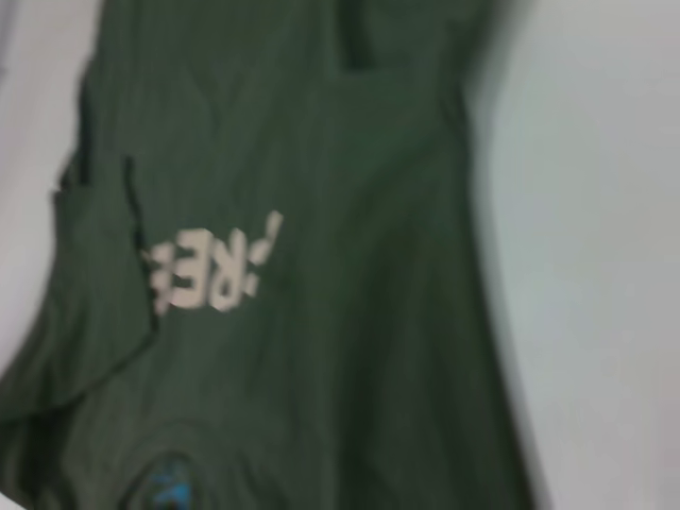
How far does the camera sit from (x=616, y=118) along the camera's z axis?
9.71 inches

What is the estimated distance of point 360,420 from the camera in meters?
0.298

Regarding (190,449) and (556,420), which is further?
(190,449)

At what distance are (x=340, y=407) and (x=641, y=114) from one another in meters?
0.181

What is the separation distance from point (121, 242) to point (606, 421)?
0.396 m

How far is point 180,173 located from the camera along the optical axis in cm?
47.7

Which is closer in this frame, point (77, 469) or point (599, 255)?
point (599, 255)

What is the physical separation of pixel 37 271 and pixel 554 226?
0.551m

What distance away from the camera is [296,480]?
12.63 inches

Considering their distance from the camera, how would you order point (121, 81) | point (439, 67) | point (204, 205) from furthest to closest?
point (121, 81)
point (204, 205)
point (439, 67)

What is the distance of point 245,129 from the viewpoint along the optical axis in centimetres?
42.7

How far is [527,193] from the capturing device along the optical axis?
267 millimetres

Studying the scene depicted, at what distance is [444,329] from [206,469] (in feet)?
0.596

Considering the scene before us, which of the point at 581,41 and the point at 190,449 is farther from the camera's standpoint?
the point at 190,449

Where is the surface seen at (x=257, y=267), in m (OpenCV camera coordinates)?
(-0.053, 0.006, 0.383)

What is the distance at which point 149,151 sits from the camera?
1.707 ft

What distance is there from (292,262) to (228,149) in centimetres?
12.1

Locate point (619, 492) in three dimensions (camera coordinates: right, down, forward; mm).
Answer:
(92, 79, 217)

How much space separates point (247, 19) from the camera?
461 millimetres

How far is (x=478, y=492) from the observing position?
0.825 ft

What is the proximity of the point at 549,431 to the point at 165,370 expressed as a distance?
27.5 cm

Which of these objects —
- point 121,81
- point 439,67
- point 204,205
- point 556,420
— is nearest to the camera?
point 556,420

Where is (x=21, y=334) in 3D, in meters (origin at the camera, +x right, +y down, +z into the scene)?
(-0.318, 0.075, 0.638)
